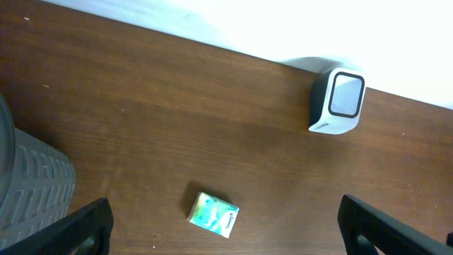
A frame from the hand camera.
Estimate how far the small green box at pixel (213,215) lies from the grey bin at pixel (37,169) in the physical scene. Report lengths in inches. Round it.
Around 10 in.

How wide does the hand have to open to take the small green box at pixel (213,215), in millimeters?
My estimate is 53 mm.

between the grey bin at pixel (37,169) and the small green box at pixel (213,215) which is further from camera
It would be the small green box.

